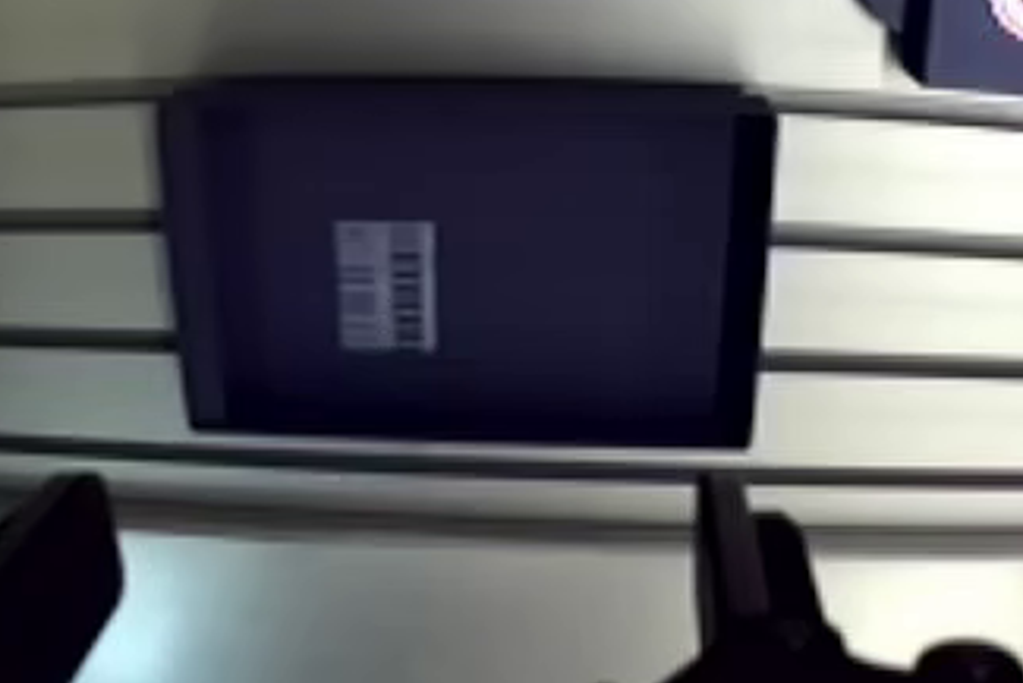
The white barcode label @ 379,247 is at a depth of 42.9 cm.
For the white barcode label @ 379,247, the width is 3.5 cm.
